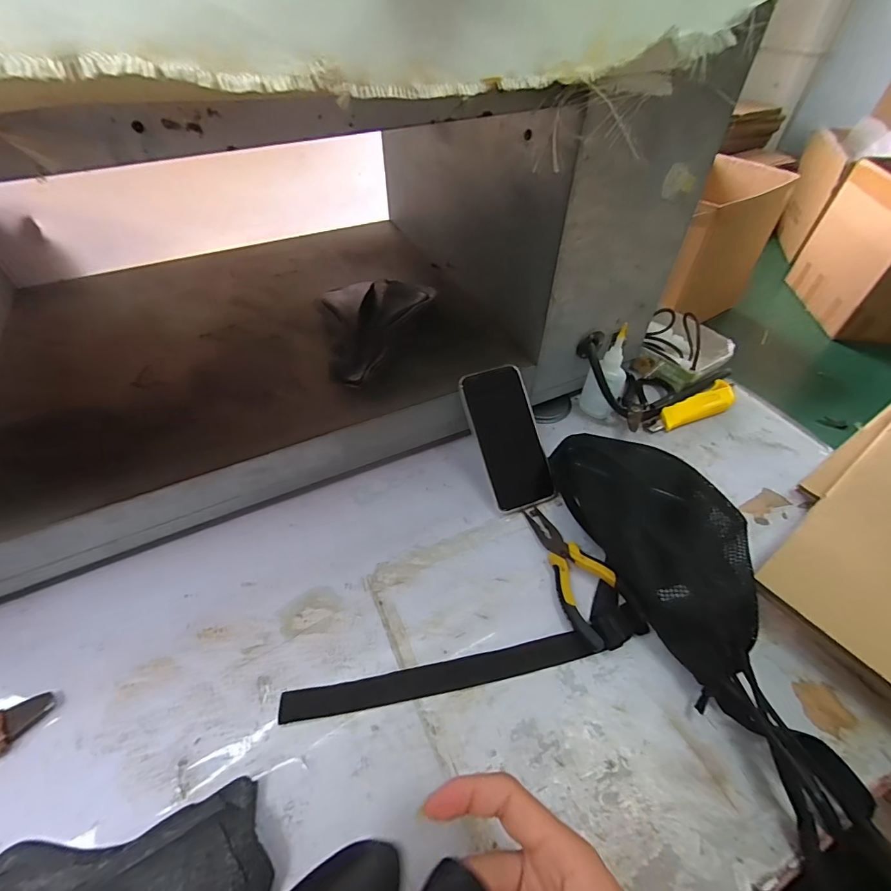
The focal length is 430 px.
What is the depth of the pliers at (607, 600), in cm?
43.9
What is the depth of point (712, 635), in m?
0.376
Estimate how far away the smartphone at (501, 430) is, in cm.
50.4
